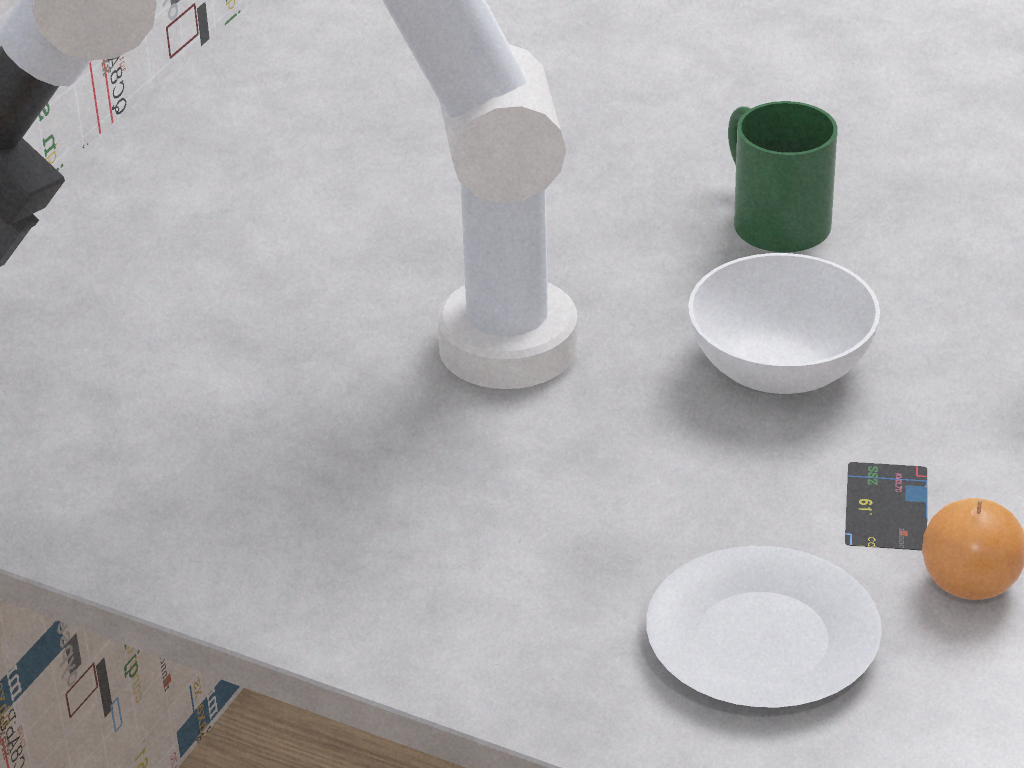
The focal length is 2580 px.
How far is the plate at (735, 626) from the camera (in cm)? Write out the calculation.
True span ~ 14.7 cm
Edge pixels: (646, 626), (880, 626)
Span in pixels = 880 - 646 = 234 px
Depth = focal length * true span / span in pixels = 2580 * 14.7 / 234 = 162.1 cm
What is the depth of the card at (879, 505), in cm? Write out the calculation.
True span ~ 5.3 cm
Edge pixels: (846, 503), (926, 508)
Span in pixels = sqrt((926 - 846)**2 + (508 - 503)**2) = 80 px
Depth = focal length * true span / span in pixels = 2580 * 5.3 / 80 = 170.9 cm
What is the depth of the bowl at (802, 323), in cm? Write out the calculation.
True span ~ 13.2 cm
Edge pixels: (691, 323), (877, 323)
Span in pixels = 877 - 691 = 186 px
Depth = focal length * true span / span in pixels = 2580 * 13.2 / 186 = 183.1 cm
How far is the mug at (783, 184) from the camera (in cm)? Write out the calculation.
True span ~ 11.6 cm
Edge pixels: (783, 101), (783, 251)
Span in pixels = 251 - 101 = 150 px
Depth = focal length * true span / span in pixels = 2580 * 11.6 / 150 = 199.5 cm
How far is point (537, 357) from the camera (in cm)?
183.1
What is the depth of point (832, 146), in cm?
193.6
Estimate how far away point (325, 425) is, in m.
1.82
